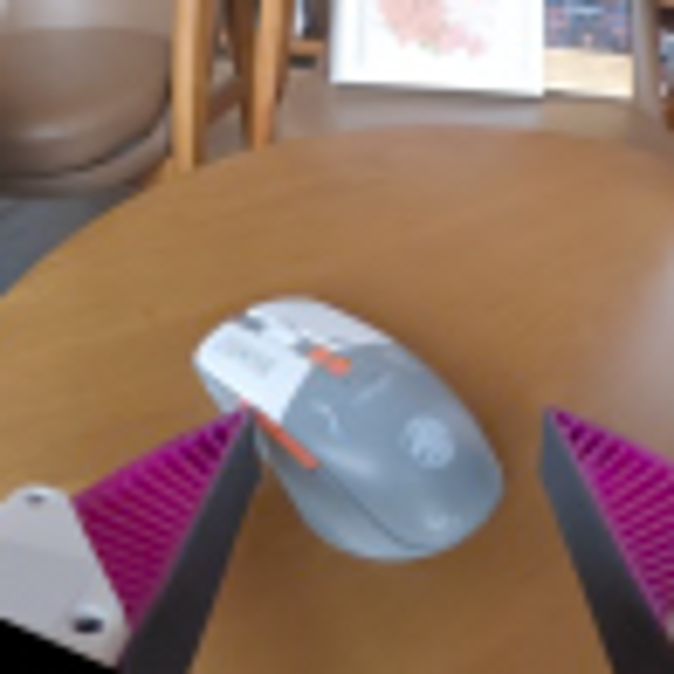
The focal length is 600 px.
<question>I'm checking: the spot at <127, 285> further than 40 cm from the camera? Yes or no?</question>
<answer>no</answer>
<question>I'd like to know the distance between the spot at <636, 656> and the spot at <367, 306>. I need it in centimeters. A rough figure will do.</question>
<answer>That's roughly 22 cm.</answer>
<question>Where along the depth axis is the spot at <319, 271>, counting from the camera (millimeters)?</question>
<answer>304 mm.</answer>
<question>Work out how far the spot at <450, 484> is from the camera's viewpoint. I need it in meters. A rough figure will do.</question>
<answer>Estimated at 0.19 m.</answer>
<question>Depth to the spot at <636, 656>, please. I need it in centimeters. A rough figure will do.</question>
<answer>Depth: 8 cm.</answer>
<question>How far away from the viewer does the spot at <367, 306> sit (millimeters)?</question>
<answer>Close to 289 mm.</answer>
